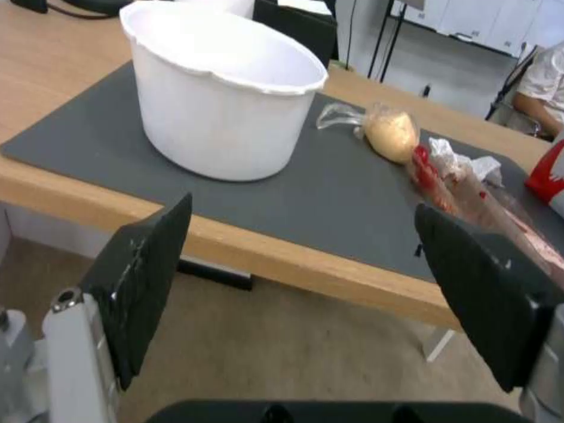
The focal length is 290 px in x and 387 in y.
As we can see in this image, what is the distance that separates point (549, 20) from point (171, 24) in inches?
135.83

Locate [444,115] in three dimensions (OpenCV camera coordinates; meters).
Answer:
(0.433, -0.191, 0.770)

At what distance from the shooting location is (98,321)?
0.073m

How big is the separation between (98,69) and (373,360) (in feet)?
3.826

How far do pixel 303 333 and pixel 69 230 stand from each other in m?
0.968

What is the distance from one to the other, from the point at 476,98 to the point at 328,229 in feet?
11.105

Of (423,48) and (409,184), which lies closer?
(409,184)

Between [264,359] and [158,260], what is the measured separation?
104.9 centimetres

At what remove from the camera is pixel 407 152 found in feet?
1.467

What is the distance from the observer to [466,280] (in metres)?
0.097

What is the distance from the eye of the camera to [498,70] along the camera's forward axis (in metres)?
2.812

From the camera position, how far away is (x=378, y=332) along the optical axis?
1272mm

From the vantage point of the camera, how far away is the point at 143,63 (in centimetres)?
26.8

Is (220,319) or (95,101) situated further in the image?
(220,319)

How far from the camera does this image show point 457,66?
282.8cm

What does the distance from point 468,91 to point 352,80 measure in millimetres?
2812

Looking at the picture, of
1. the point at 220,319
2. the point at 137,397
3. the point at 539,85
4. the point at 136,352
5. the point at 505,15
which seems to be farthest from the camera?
the point at 505,15

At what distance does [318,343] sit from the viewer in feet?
3.806

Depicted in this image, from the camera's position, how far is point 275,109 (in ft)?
0.918

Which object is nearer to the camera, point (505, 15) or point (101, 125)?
point (101, 125)

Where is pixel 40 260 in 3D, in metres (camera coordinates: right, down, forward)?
(-0.929, 0.142, 1.100)

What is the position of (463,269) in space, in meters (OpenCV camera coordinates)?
(0.061, 0.015, 0.098)

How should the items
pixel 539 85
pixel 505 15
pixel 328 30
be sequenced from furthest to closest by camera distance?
pixel 505 15, pixel 539 85, pixel 328 30
